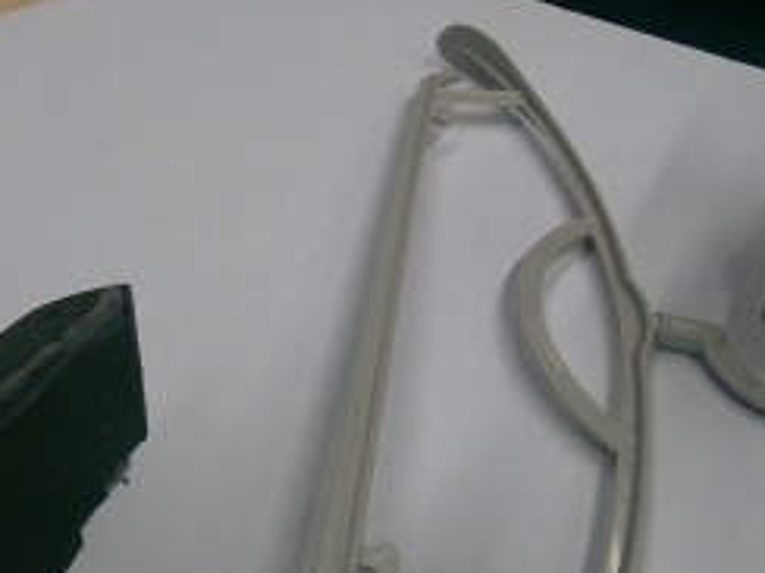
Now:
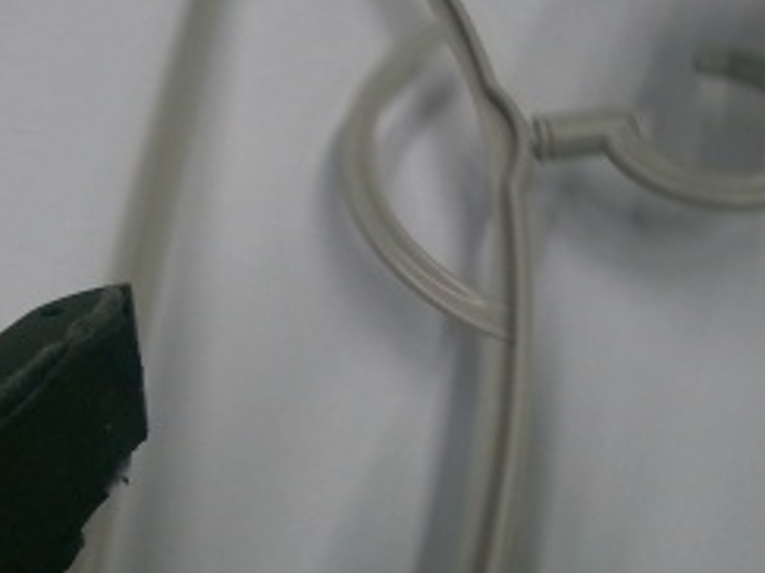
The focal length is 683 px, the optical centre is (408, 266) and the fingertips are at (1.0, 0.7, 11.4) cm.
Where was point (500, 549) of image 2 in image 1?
out of view
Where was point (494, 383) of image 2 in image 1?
[626, 492]
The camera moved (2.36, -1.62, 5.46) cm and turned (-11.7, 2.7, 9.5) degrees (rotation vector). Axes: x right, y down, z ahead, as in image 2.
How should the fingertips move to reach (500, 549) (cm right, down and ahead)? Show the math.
In image 1: out of view, so can't triangulate
Depth by eye ≈ 14.7 cm
Right of the camera = (x - centre x) · depth / focal length = (500 - 408) · 14.7 / 683 = 2.0 cm
Down from the camera = (y - centre y) · depth / focal length = (549 - 266) · 14.7 / 683 = 6.1 cm
Offset = (right, down, depth) - fingertips = (2.0, 6.1, 14.7) - (1.0, 0.7, 11.4) = (1.0, 5.4, 3.3) cm
Is that point where the fingertips would close? no
